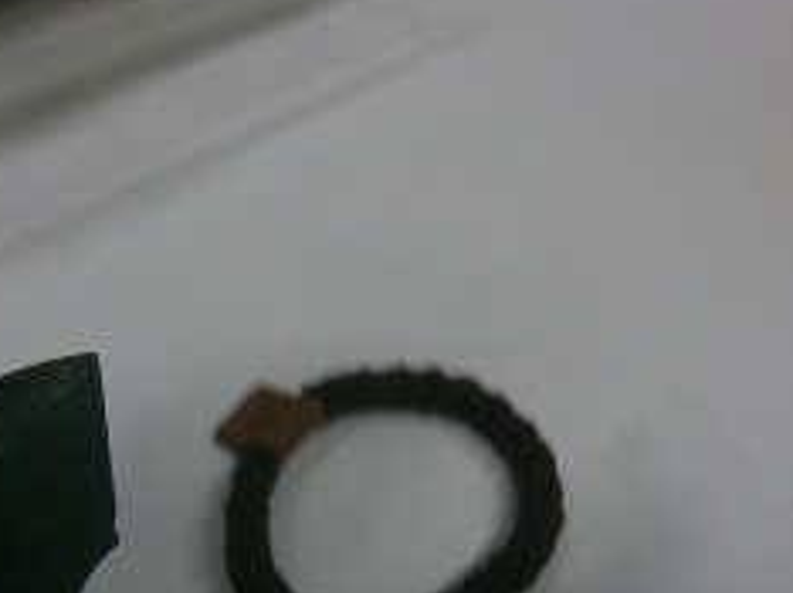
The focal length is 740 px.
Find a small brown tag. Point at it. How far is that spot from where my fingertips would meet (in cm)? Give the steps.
Where the fingertips would meet: at (459, 405), depth ≈ 11.4 cm
Small brown tag: at (272, 418), depth ≈ 14.8 cm
Ahead = object depth - fingertip depth = 14.8 - 11.4 = 3.4 cm
Right of the fingertips ≈ -3.4 cm
Down from the fingertips ≈ 0.5 cm
Total distance = √(ahead² + right² + down²) = √(3.4² + (-3.4)² + 0.5²) = 4.8 cm
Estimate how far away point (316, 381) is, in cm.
15.4
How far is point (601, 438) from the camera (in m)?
0.155
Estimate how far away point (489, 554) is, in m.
0.138
